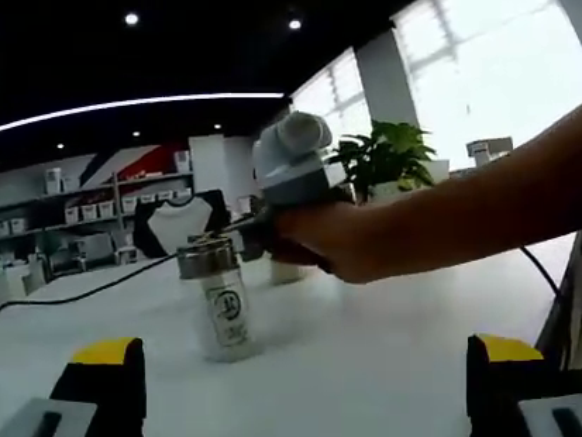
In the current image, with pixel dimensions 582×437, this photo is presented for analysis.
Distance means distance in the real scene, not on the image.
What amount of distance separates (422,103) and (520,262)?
2.697m

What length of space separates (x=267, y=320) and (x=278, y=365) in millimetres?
94

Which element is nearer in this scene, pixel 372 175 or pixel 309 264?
pixel 309 264

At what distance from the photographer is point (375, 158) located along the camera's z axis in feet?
3.324

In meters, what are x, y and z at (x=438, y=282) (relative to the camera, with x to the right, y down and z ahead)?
(0.151, 0.067, 0.273)

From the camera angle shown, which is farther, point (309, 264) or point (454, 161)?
point (454, 161)

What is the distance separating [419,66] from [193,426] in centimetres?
303.5

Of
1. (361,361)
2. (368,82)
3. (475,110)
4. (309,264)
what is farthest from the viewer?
(368,82)

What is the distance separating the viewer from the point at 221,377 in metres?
0.175

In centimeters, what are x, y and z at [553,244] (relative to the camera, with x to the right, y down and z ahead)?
(32.8, 3.6, 26.3)

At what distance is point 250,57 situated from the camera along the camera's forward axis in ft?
11.405

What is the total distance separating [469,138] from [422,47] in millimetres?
1023

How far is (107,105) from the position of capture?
122.44 inches

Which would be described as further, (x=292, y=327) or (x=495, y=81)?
(x=495, y=81)

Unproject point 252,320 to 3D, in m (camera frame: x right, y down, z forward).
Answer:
(-0.038, 0.101, 0.280)

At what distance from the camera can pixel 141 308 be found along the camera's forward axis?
14.86 inches

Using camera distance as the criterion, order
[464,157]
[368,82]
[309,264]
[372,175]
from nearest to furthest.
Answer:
[309,264] < [372,175] < [464,157] < [368,82]

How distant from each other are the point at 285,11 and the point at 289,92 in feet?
5.776

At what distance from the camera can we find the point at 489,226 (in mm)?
166

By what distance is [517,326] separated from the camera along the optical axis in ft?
0.466

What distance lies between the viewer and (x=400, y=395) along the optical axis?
0.402 ft

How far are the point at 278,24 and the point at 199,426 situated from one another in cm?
356.6

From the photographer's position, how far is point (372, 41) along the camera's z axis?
2770mm
